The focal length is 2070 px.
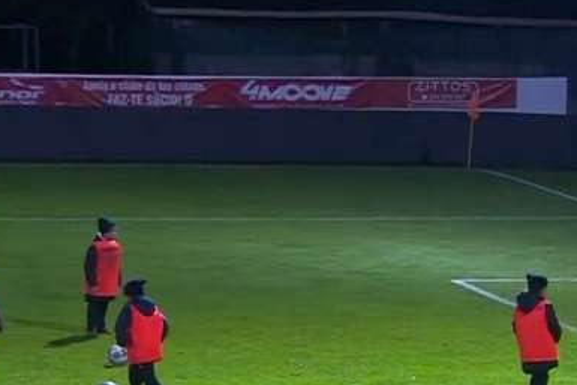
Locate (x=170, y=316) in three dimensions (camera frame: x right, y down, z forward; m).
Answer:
(-1.58, 1.66, 27.65)

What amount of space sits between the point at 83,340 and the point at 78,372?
194 centimetres

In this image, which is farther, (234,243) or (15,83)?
(15,83)

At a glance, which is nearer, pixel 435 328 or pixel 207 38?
pixel 435 328

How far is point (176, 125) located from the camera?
4725 cm

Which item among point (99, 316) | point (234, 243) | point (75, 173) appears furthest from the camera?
point (75, 173)

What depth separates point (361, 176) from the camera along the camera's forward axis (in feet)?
151

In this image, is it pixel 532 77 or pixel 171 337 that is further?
pixel 532 77

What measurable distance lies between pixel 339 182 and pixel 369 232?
8.25 metres

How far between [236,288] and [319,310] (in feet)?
7.53

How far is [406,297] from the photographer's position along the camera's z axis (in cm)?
2947

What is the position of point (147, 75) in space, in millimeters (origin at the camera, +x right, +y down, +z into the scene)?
(-3284, -2723, 48715)

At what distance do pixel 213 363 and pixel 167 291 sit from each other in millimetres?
5513

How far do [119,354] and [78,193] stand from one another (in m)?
18.0

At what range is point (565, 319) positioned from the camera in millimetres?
27825

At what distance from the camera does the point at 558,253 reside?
34.4 m

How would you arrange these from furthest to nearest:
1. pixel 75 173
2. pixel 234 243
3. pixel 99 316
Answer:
pixel 75 173 → pixel 234 243 → pixel 99 316

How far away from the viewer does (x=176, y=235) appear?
35763mm

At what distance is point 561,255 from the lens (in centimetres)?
3421

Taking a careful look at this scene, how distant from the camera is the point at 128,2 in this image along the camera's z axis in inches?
2062

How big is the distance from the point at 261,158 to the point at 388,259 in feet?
48.8

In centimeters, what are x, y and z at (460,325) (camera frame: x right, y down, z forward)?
(227, 175, 2716)

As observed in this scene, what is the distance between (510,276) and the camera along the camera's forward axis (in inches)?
1250
